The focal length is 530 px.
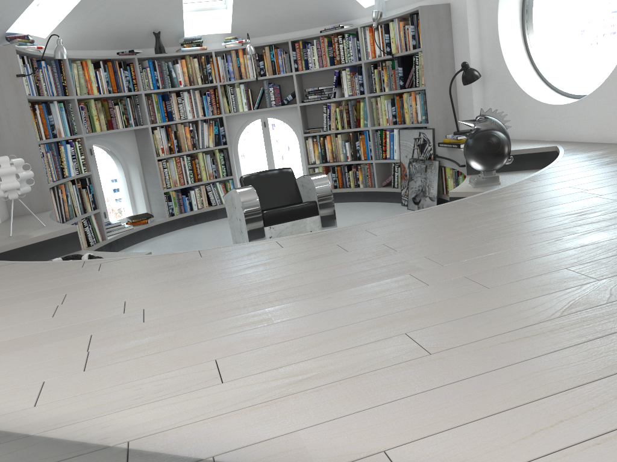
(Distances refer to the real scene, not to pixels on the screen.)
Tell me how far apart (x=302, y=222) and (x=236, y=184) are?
269cm

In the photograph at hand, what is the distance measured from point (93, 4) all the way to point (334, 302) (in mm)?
4898

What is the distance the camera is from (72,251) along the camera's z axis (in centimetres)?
361

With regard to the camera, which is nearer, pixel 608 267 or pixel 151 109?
pixel 608 267

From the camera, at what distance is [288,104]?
6.91 meters

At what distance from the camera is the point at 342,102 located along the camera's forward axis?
6.45 meters

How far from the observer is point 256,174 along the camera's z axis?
5.03 metres

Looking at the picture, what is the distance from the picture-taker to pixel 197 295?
6.16 feet

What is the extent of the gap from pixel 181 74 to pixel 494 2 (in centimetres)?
354

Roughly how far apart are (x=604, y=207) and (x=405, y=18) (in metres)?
4.01

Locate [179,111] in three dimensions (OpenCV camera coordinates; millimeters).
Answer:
(-1557, -1248, 6436)

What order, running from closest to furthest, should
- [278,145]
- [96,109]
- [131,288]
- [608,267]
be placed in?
[608,267]
[131,288]
[96,109]
[278,145]

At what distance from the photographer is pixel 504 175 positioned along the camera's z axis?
4223 mm

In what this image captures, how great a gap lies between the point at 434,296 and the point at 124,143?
17.9 feet

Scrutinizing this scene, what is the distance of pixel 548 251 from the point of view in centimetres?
183

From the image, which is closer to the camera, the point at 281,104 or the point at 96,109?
the point at 96,109

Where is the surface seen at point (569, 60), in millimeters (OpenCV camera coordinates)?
(10317, -6114, 21096)

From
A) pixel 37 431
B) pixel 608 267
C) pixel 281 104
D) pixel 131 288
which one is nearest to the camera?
pixel 37 431

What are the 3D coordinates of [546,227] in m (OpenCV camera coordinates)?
(0.94, 0.05, 2.10)

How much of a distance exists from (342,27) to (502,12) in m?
1.90

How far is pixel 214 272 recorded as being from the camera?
6.93 ft

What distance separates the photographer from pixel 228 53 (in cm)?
676
